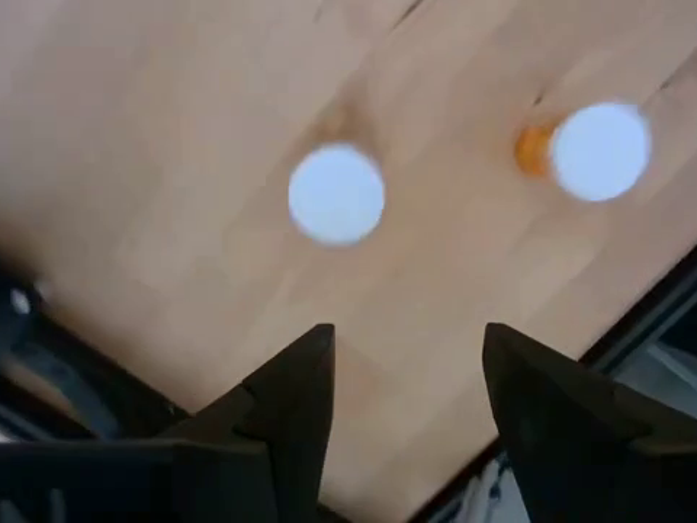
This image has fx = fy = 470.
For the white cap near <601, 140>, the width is 1.7 inches.
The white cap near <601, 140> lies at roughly 8.5 inches from the camera.
